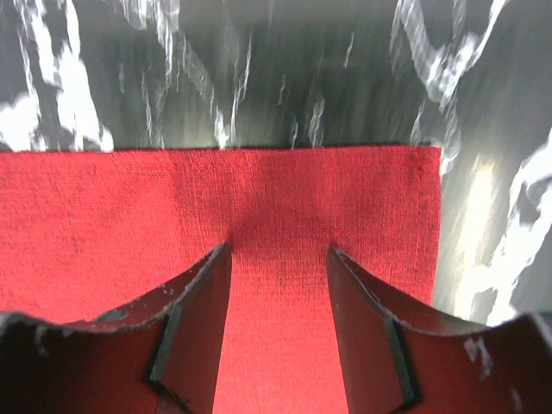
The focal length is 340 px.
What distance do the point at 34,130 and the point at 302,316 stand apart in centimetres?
15.1

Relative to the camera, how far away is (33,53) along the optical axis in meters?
0.14

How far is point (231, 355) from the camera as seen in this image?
17.5 centimetres

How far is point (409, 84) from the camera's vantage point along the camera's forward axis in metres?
0.13

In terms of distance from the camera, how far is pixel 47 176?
15.6 cm

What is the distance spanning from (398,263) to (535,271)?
0.189ft

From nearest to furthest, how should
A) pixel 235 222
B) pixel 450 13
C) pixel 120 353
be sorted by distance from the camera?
pixel 120 353 → pixel 450 13 → pixel 235 222

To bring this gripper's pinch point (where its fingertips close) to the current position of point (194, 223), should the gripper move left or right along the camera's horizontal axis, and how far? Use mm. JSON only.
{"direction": "left", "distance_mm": 37}

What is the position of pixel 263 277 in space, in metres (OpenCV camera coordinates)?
(-0.008, 0.032, 0.161)

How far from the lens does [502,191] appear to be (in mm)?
135

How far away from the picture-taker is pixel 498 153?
13.1cm

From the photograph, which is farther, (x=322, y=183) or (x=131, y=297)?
(x=131, y=297)

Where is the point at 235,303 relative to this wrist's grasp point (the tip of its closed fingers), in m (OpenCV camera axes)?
(-0.020, 0.026, 0.017)

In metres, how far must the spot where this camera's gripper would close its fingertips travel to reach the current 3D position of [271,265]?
0.01

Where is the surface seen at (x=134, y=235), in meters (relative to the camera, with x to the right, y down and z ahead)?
(-0.069, 0.012, 0.160)

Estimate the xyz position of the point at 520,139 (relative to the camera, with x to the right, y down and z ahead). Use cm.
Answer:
(9.2, -2.7, 12.8)

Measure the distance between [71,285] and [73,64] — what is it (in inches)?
4.17

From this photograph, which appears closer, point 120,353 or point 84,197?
point 120,353

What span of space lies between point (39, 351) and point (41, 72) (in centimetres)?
14.8

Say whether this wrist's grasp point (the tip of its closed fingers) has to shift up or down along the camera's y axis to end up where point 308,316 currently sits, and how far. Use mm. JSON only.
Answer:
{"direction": "down", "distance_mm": 33}

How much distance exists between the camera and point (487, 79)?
0.402ft

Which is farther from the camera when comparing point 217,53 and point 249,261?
point 249,261

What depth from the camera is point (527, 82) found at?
121 mm

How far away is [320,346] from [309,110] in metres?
0.12

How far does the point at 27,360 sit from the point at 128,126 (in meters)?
0.13

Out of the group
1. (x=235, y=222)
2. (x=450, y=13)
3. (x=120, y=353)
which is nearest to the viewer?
(x=120, y=353)

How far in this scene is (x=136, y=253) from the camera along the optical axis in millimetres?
162
